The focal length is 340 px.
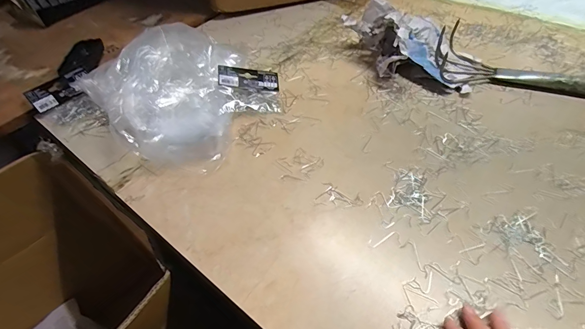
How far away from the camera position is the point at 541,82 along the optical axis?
1.639 ft

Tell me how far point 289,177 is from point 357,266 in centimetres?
14.4

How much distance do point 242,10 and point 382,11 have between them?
318 millimetres

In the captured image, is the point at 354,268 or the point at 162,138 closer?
the point at 354,268

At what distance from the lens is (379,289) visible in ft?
1.102

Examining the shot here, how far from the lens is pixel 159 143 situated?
0.489 meters

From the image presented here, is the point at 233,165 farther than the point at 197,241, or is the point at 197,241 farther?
the point at 233,165

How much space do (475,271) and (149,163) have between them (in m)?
0.418

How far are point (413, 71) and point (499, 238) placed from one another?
304mm

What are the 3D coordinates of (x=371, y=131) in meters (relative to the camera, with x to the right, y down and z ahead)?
(0.112, -0.047, 0.482)

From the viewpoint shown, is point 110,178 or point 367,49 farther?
point 367,49

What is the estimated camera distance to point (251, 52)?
63.6 cm

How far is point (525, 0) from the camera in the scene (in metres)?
0.691

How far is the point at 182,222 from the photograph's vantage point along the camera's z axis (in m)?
0.408

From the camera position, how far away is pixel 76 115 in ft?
1.761

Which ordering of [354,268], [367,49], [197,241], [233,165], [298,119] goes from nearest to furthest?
[354,268]
[197,241]
[233,165]
[298,119]
[367,49]

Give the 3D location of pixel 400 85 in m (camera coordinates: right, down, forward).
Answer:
(0.173, -0.127, 0.542)

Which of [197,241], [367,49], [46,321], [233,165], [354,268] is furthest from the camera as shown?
[46,321]

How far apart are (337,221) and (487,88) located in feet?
1.088

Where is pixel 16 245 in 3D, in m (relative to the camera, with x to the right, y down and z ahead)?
(-0.482, 0.141, 0.592)

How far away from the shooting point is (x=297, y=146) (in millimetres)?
470

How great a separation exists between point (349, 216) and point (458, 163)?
160mm

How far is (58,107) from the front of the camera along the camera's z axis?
1.800 feet
